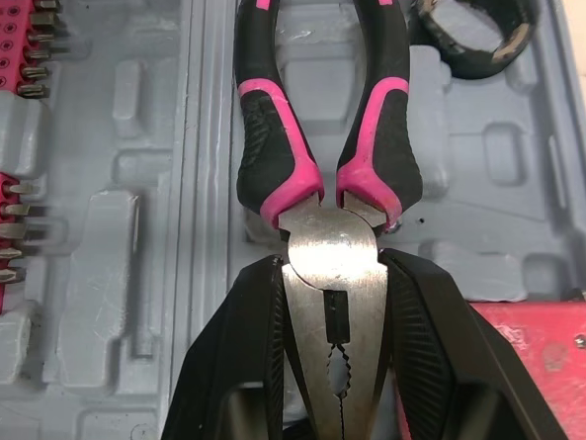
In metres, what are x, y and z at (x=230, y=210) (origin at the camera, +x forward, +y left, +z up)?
(0.134, 0.021, 0.003)

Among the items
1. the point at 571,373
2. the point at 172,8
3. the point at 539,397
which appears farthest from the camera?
the point at 172,8

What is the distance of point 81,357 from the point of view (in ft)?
0.401

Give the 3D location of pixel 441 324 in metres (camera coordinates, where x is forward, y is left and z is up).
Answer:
(0.064, -0.024, -0.017)

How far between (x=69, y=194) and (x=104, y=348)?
2.24 inches

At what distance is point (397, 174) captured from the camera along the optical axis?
0.314 ft

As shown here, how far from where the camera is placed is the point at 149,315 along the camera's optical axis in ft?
0.413

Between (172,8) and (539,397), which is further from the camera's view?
(172,8)

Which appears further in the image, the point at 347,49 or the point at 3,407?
the point at 347,49

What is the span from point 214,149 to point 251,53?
0.039 metres

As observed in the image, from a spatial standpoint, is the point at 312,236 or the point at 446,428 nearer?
the point at 446,428

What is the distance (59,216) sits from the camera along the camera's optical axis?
0.456 ft

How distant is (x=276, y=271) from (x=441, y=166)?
82mm

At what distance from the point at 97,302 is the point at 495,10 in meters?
0.187

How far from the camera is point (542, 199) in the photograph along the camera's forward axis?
0.448ft

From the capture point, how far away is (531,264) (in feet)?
0.427

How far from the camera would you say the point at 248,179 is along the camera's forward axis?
97 millimetres

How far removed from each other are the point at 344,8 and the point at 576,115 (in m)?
0.097

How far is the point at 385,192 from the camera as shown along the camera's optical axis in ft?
0.307

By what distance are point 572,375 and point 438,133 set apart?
8.5cm

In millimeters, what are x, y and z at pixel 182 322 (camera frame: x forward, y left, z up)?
(125, 35, -33)

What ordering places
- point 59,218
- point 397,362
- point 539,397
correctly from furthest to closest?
point 59,218 → point 397,362 → point 539,397

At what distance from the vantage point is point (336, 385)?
0.277 feet
